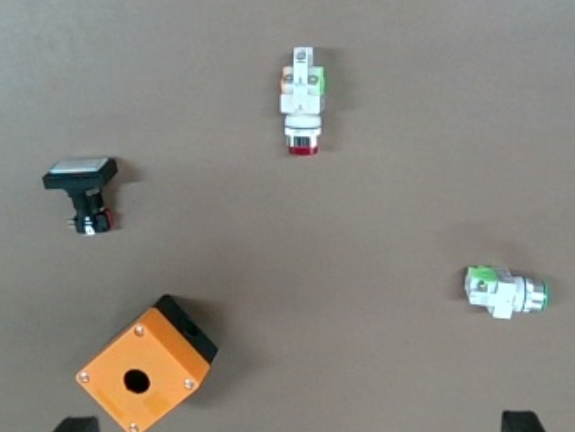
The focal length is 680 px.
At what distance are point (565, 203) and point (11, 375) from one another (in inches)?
20.31

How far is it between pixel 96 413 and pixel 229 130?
29.6 centimetres

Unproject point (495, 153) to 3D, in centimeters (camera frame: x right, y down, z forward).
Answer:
(16.8, -5.1, 53.2)

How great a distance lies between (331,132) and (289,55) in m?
0.070

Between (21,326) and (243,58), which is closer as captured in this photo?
(243,58)

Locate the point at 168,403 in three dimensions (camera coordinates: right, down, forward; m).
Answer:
(-0.094, 0.150, 0.566)

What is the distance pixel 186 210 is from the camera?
0.585m

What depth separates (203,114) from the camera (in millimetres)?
561

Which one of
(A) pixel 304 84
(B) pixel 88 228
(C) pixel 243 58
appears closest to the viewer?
(A) pixel 304 84

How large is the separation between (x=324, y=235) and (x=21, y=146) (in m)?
0.267

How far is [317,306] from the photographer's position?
591 mm

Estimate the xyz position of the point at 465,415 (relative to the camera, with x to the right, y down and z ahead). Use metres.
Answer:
(0.158, 0.176, 0.597)

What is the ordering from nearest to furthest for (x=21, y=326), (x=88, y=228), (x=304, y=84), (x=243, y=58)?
(x=304, y=84)
(x=243, y=58)
(x=88, y=228)
(x=21, y=326)

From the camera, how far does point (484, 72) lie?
517mm

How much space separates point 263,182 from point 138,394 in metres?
0.198

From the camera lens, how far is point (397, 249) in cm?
56.6

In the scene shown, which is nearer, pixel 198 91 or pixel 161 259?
pixel 198 91

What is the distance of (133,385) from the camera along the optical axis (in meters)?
0.572

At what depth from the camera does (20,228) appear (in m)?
0.612

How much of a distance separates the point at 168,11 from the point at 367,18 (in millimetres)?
159

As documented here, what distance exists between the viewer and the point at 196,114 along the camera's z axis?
0.561m

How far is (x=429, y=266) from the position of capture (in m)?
0.566

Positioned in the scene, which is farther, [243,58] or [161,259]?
[161,259]
